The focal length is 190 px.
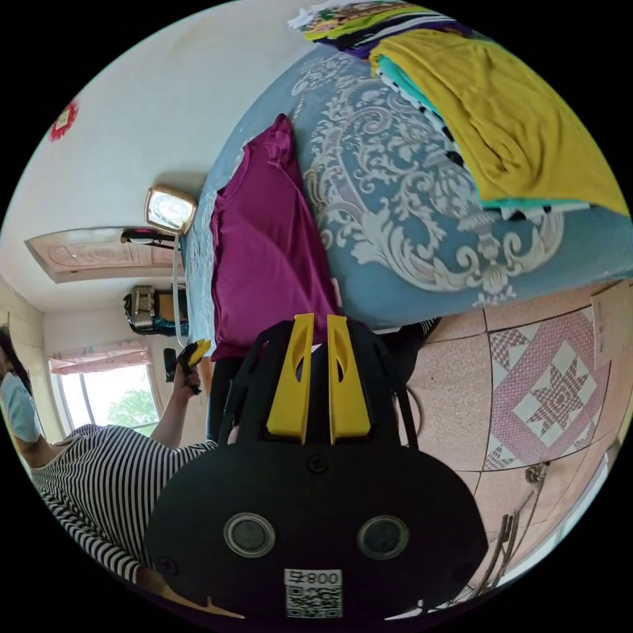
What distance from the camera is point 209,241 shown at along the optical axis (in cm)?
94.8

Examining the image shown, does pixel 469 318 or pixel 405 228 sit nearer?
pixel 405 228

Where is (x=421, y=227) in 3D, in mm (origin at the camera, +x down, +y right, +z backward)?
(-138, 147, -224)

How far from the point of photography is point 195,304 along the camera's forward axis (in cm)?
125.2

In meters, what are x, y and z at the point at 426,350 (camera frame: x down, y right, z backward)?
(0.155, 0.614, -0.950)

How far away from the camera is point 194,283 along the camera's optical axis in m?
1.26

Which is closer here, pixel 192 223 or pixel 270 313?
pixel 270 313

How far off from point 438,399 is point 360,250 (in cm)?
105.1

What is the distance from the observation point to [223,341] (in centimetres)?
78.2

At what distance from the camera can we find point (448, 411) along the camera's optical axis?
86.1 centimetres

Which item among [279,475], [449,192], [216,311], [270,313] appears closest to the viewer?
[279,475]

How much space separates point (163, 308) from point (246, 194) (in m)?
3.53

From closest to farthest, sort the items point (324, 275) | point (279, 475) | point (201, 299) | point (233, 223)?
point (279, 475)
point (324, 275)
point (233, 223)
point (201, 299)

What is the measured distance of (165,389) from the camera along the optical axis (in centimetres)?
329.2

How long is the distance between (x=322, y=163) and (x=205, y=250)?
1.00 m

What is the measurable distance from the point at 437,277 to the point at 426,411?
1.08 m

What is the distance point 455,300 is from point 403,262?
10.1 cm

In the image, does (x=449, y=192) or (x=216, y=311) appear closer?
(x=449, y=192)

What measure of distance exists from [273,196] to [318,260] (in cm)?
31.5

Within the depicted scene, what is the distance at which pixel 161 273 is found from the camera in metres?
2.47

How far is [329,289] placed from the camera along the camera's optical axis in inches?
13.53

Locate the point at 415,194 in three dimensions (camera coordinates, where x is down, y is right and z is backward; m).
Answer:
(-0.195, 0.147, -0.221)

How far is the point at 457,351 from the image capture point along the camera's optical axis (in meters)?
0.82
